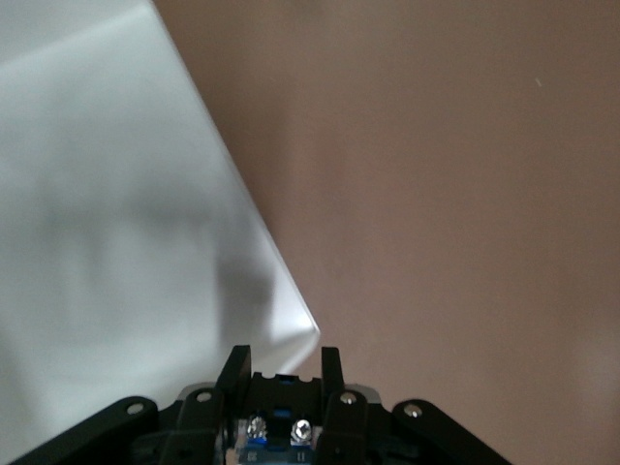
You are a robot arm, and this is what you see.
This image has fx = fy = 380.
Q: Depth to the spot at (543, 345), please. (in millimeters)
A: 433
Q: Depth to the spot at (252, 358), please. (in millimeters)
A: 256
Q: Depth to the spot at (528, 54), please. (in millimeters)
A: 426
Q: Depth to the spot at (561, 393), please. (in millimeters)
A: 437
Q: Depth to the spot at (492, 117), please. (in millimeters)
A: 423
